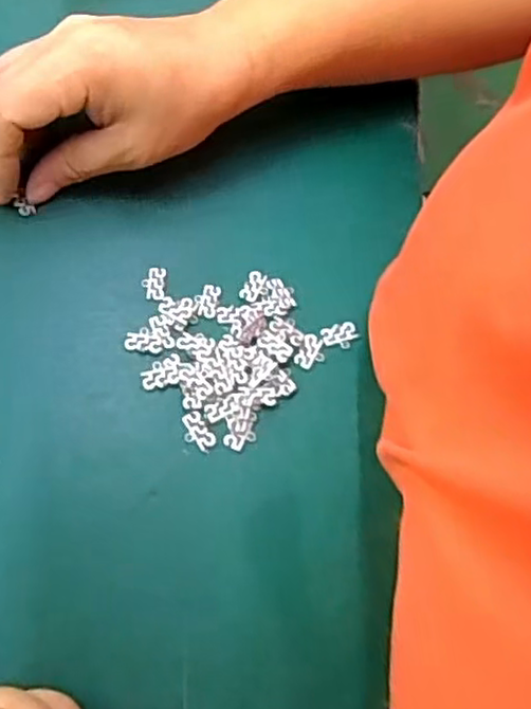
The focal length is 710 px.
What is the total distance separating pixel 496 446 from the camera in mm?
202

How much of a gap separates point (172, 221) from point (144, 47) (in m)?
0.082

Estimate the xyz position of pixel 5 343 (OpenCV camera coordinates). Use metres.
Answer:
(-0.108, -0.005, 0.289)

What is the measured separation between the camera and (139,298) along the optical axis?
0.306 meters

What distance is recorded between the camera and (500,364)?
0.690 ft

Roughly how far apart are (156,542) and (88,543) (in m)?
0.025

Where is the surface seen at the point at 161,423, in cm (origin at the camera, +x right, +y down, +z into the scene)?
(-4.3, 2.5, 29.3)

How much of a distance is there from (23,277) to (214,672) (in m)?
0.164

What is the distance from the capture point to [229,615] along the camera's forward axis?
0.932ft

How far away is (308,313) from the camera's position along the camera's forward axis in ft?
1.045

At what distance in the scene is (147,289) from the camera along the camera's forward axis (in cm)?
30.7

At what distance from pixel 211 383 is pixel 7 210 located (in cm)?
11.9

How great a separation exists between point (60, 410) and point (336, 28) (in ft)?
0.638

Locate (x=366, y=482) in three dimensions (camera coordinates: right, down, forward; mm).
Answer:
(36, 45, 306)

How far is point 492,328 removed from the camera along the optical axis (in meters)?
0.217

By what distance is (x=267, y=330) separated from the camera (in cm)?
31.1

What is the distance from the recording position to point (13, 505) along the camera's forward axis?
274mm

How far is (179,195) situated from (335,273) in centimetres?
7.8
